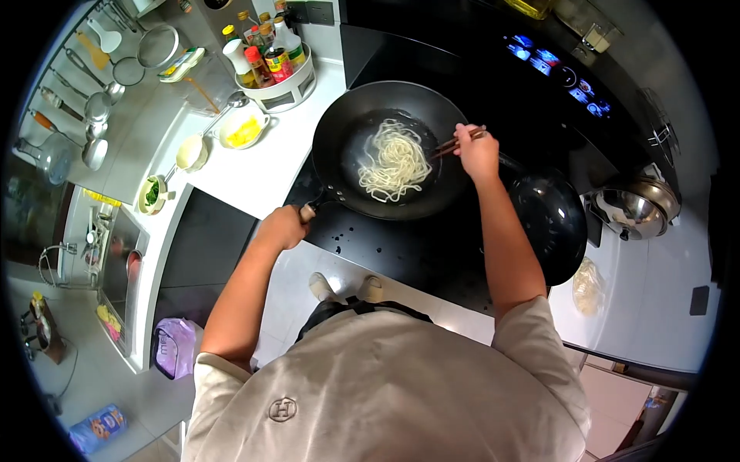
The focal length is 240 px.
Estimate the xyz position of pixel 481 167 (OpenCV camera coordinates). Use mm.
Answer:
(187, -100, 341)

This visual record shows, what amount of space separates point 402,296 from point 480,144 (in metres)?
1.17

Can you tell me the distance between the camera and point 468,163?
1.185 feet

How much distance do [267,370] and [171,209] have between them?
0.72 m

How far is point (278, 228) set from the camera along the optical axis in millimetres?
381

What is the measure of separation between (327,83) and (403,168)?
0.43 meters

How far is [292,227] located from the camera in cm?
39.7

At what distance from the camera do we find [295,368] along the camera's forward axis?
23.9cm

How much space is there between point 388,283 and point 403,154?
93.1 centimetres

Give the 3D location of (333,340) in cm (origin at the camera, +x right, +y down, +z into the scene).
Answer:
(-4.7, 16.2, 31.7)

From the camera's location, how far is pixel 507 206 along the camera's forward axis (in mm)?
328

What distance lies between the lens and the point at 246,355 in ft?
0.99

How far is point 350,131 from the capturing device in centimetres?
54.9

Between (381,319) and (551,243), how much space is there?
562 millimetres

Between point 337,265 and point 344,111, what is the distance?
1.01 m

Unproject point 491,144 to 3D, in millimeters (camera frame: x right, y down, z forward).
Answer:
(211, -142, 340)

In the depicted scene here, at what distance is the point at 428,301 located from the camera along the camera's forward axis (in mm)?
1447

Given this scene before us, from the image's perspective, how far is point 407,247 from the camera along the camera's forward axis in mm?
618
